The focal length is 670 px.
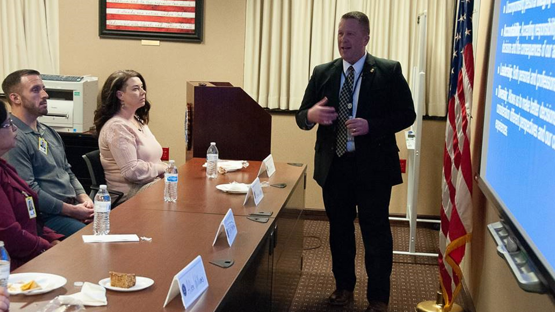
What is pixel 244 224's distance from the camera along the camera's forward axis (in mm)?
2891

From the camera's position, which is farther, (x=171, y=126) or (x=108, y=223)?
(x=171, y=126)

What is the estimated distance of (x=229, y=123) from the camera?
4426 millimetres

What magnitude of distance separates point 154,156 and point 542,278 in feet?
9.62

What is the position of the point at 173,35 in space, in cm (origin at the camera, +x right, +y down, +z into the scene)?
(-93, -108, 603)

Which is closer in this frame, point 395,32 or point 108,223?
point 108,223

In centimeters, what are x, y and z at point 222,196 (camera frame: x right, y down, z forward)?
(-28, 21, 344)

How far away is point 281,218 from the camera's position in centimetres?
335

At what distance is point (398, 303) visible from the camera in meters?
4.07

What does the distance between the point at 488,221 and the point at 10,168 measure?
2336 mm

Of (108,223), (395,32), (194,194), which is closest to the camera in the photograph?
(108,223)

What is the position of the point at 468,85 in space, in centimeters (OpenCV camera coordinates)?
(103, -38, 361)

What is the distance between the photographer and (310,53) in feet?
19.5

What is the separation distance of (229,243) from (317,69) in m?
1.63

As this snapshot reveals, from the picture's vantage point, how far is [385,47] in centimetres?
578

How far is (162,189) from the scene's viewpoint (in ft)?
11.7

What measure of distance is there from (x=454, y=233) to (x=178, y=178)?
1.55m

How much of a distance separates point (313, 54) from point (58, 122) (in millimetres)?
2265

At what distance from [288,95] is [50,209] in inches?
112

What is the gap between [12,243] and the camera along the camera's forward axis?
2.83 metres

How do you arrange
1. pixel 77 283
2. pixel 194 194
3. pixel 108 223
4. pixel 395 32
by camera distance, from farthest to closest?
pixel 395 32, pixel 194 194, pixel 108 223, pixel 77 283

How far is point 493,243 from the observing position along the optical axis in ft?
10.7

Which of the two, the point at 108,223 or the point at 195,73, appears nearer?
the point at 108,223
